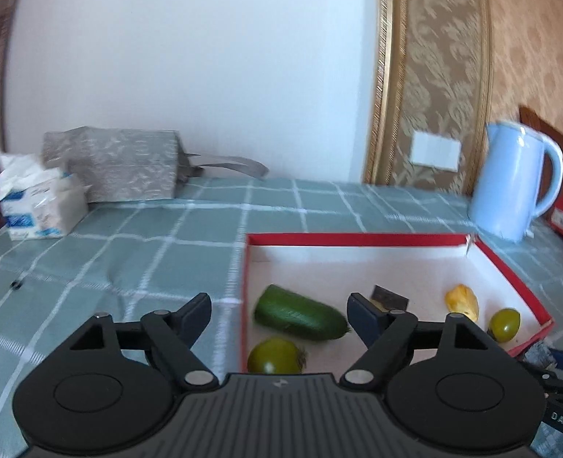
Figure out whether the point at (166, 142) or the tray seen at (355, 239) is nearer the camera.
The nearer one is the tray seen at (355, 239).
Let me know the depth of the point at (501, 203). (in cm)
The camera is 41.1 centimetres from the point at (501, 203).
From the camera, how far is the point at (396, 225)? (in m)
Approximately 0.423 metres.
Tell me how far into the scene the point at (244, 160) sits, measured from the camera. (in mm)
About 539 millimetres from the camera.
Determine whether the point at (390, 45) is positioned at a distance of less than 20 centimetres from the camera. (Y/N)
N
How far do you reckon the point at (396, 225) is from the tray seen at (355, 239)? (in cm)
I'd say 15.6 centimetres.
